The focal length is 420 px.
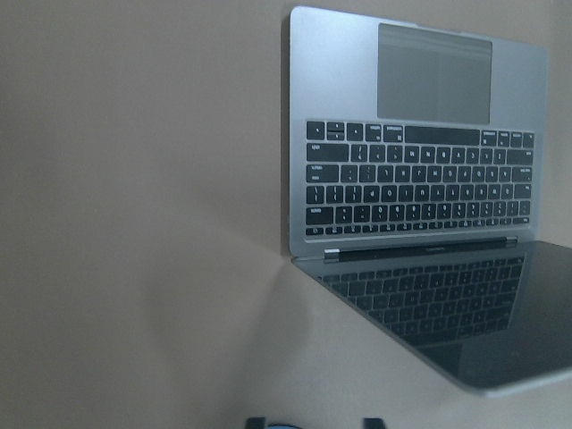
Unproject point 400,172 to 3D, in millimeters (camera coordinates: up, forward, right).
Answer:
(42, 390, 107)

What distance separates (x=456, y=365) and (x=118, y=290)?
24.0cm

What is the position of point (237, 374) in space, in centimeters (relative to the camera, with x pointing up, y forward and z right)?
(-13.6, 35.7, -4.2)

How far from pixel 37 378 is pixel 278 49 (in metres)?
0.313

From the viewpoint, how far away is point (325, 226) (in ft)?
1.201

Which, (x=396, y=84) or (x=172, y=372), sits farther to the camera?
(x=396, y=84)

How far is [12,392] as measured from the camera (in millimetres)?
294

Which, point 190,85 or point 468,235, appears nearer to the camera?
point 190,85

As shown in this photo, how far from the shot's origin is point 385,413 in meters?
0.420

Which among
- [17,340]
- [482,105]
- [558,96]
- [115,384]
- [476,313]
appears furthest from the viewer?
[558,96]

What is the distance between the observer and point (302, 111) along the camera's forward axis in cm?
34.9

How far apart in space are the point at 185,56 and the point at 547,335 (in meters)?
0.304

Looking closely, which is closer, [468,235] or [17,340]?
[17,340]

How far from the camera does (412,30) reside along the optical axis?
383 millimetres

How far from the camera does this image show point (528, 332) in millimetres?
233

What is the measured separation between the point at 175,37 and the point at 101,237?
160 mm

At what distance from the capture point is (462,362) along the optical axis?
199 mm

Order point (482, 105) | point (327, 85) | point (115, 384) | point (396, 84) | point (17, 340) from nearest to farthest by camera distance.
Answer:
point (17, 340) → point (115, 384) → point (327, 85) → point (396, 84) → point (482, 105)

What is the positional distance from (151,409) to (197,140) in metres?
0.218

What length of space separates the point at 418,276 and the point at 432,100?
0.582 ft

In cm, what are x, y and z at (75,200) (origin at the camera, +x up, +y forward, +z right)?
(1.2, 29.9, -15.2)

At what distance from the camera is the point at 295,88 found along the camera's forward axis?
1.132ft

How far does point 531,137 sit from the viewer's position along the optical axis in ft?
1.481
